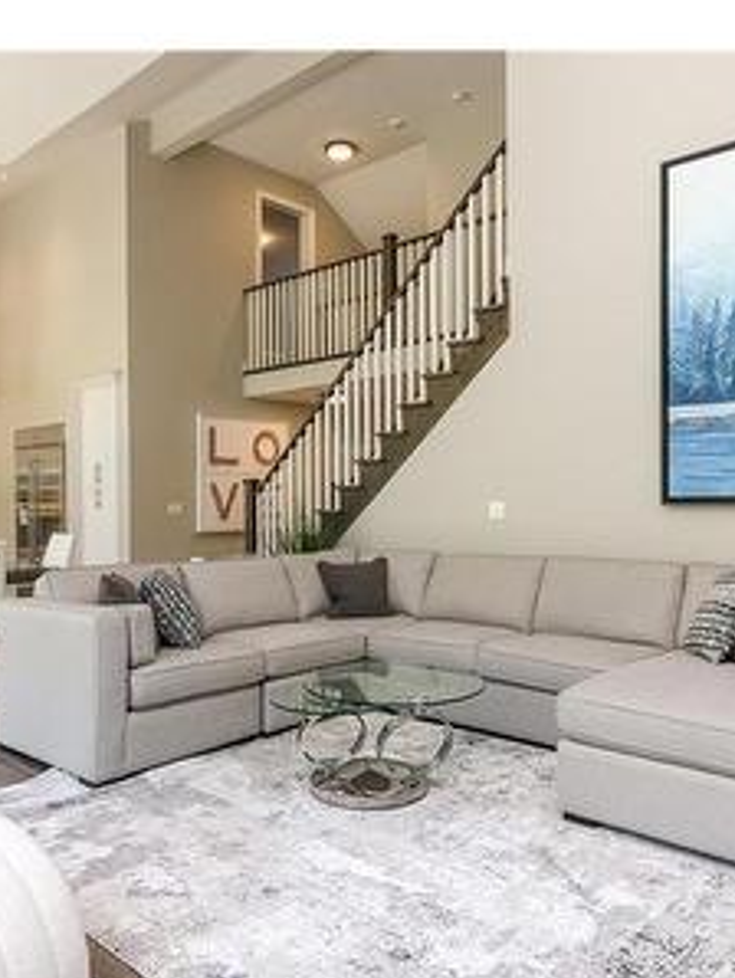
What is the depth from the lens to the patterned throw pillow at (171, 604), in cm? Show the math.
Edge pixels: (156, 569), (188, 648)
True size parallel to the image plane ≈ 41.3 cm
Apparent size = sqrt((188 - 156)^2 + (648 - 569)^2) = 85 px
Focal length ≈ 820 px
Depth = focal length * true size / apparent size = 820 * 41.3 / 85 = 398.4 cm
